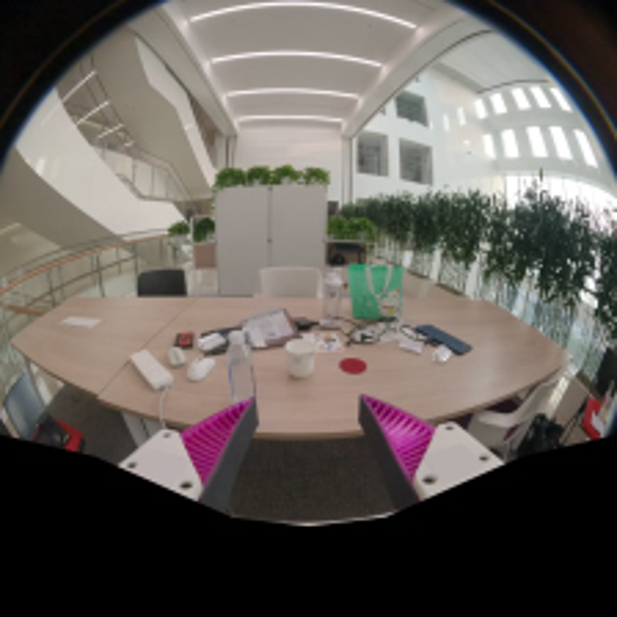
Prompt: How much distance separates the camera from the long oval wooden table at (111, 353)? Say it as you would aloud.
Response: sixty-nine centimetres

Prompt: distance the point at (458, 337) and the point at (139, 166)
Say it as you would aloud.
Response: five hundred eighty-six centimetres

